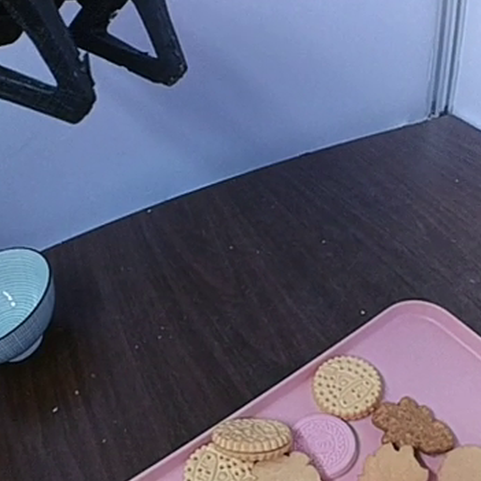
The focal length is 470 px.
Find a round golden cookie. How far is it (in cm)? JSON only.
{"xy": [347, 384], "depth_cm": 31.0}
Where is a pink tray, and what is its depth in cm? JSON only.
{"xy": [432, 361], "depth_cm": 33.0}
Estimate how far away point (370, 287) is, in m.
0.388
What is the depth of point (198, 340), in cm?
35.8
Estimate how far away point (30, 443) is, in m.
0.298
